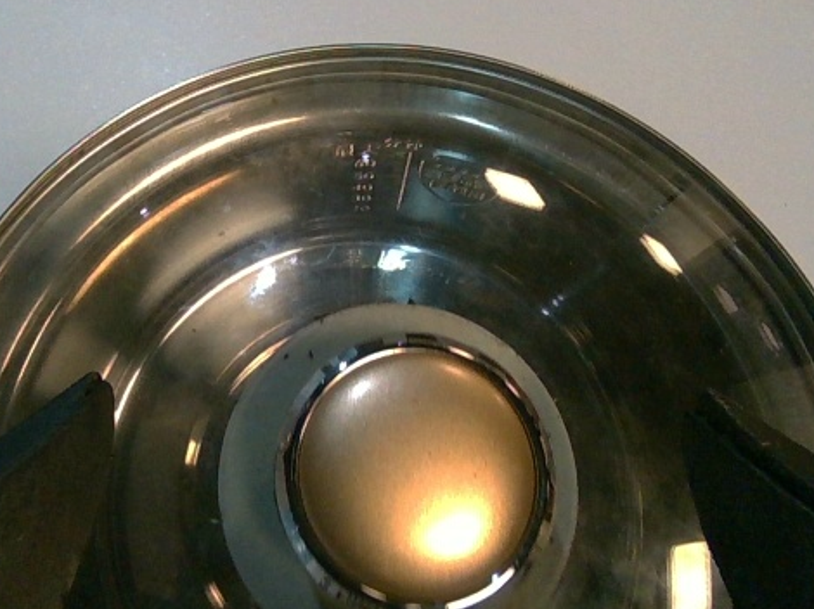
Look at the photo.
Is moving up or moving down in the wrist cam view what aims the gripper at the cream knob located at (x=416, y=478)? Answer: down
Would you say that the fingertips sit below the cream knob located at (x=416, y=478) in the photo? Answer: no
